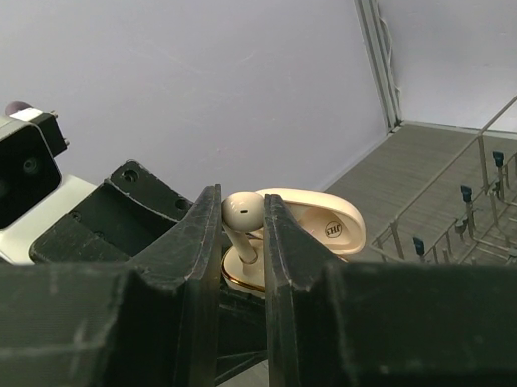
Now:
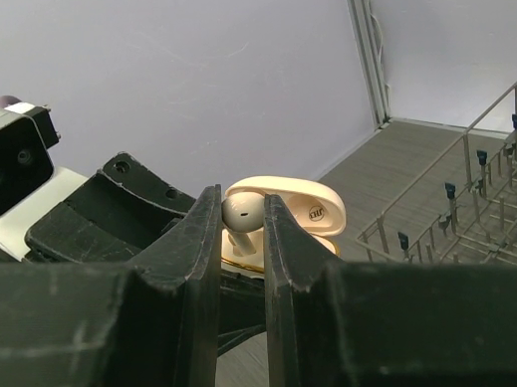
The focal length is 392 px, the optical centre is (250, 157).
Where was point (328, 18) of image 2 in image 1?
[336, 23]
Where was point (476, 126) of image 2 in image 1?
[491, 128]
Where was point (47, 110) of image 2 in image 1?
[54, 117]
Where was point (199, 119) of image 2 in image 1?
[209, 127]
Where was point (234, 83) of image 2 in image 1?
[243, 89]
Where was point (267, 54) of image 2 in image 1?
[275, 60]
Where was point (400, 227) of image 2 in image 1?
[416, 232]
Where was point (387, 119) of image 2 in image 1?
[399, 123]
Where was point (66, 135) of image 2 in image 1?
[75, 143]
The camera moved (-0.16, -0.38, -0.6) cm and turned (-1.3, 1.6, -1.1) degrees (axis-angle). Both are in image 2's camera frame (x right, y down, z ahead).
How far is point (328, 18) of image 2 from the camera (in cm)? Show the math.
Same point in image 1: (336, 23)
Lens distortion: small
With the camera's turn undone = (336, 23) rotated by (1.3, -1.6, 1.1) degrees = (328, 15)
Disparity in y = 15 - 18 = -3 px, too small to triangulate
Depth by eye ≈ 80.5 cm
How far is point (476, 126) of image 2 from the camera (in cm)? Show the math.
Same point in image 1: (491, 128)
Lens distortion: small
With the camera's turn undone = (491, 128) rotated by (1.3, -1.6, 1.1) degrees = (477, 124)
Disparity in y = 124 - 126 = -2 px, too small to triangulate
Depth by eye ≈ 77.8 cm
